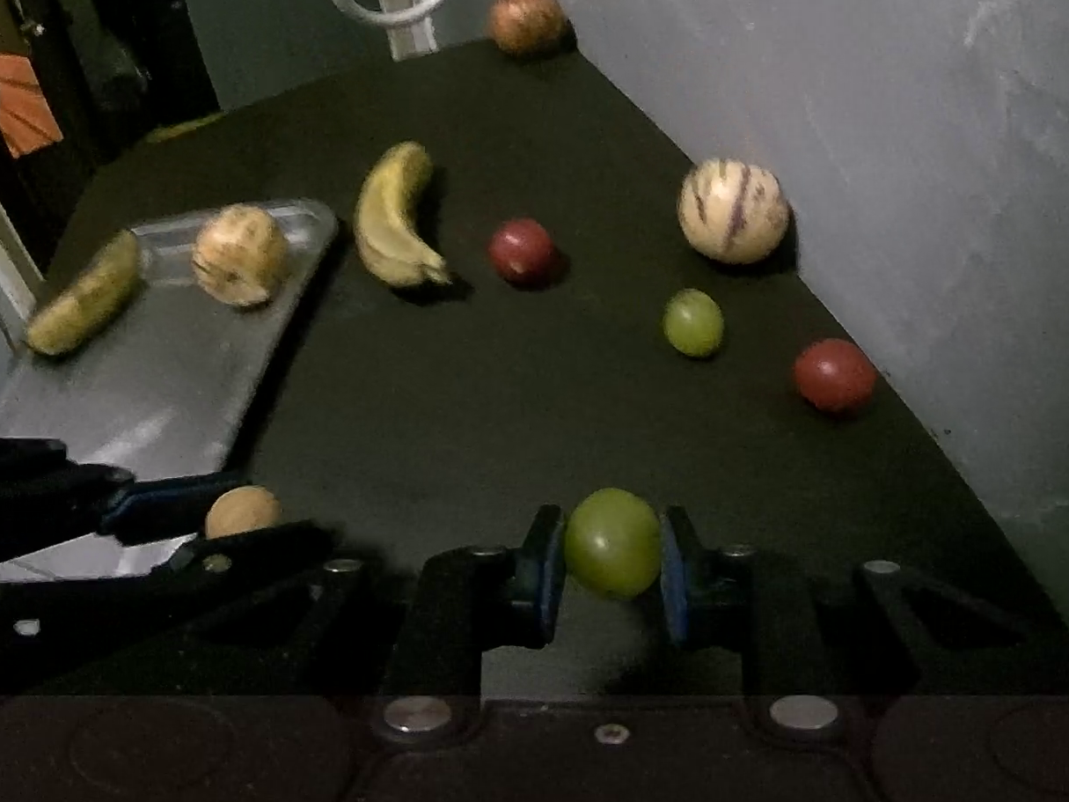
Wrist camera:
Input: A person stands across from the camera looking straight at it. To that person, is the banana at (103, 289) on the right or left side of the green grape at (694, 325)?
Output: right
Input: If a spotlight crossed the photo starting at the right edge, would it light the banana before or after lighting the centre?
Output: after
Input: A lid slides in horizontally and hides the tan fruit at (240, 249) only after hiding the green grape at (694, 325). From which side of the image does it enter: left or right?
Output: right
